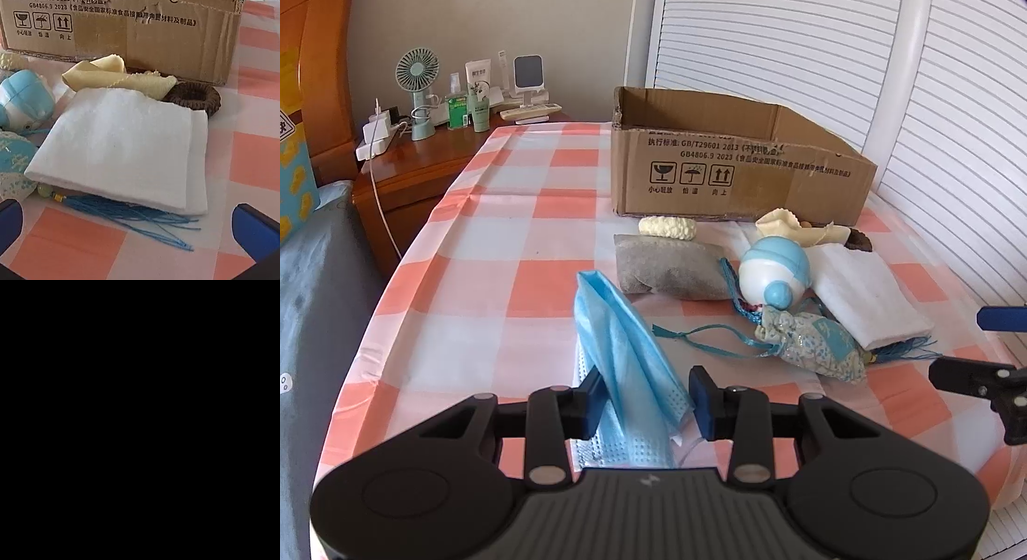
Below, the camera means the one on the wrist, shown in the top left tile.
Quick check: how far is the open cardboard box located at [122, 21] from the blue tassel located at [140, 214]?
1) 176 mm 2) 110 mm
-> 1) 176 mm
Need to know the nearer one: the open cardboard box located at [122, 21] or point [199, 248].
1) point [199, 248] 2) the open cardboard box located at [122, 21]
-> 1) point [199, 248]
What's the distance between point [124, 258] and point [173, 129]?
1) 56 mm 2) 101 mm 3) 182 mm 4) 31 mm
-> 2) 101 mm
how much farther is point [124, 85] compared to the blue tassel located at [140, 214]
1) 14 mm 2) 137 mm 3) 29 mm 4) 63 mm
-> 4) 63 mm
Distance of point [19, 103] from the lens?
1) 225 mm 2) 729 mm 3) 405 mm 4) 125 mm
-> 1) 225 mm
What's the distance to point [124, 258] from the camera position?
1) 103 mm 2) 59 mm 3) 179 mm
-> 3) 179 mm
